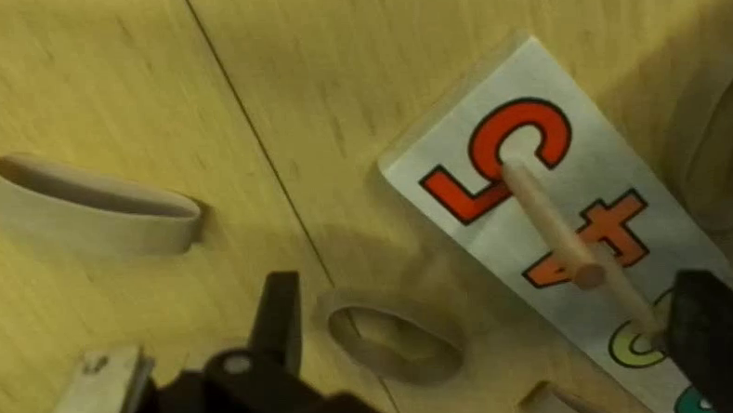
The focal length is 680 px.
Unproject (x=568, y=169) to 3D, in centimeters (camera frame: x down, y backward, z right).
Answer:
(-1.0, -19.0, 5.6)

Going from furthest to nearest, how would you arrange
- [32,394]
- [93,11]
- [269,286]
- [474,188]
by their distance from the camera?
[32,394]
[474,188]
[93,11]
[269,286]

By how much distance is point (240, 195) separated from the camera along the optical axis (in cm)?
19.7

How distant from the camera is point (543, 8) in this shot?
178 millimetres

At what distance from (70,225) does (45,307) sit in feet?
0.161

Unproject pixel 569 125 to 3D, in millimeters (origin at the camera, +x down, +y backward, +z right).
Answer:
(-22, -183, 54)

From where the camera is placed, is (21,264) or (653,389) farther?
(653,389)

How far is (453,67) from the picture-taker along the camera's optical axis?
0.184 m

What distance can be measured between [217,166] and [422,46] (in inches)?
2.56

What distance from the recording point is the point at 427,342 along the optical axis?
0.759 ft

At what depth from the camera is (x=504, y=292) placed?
225mm

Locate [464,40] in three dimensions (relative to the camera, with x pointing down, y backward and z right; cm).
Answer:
(-4.4, -18.0, 2.6)

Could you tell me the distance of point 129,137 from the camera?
185mm

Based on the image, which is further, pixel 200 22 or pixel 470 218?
pixel 470 218

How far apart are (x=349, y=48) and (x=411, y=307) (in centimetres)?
8.6

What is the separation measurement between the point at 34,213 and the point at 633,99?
0.164m

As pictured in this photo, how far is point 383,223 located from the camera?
20.6cm

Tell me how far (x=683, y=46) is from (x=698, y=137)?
0.026 metres

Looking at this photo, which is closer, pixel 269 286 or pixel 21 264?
pixel 269 286

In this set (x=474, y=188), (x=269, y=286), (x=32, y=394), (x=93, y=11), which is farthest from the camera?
(x=32, y=394)

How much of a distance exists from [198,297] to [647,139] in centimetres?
14.4

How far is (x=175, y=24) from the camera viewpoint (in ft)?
0.561

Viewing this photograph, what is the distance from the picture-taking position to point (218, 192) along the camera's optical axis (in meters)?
0.196
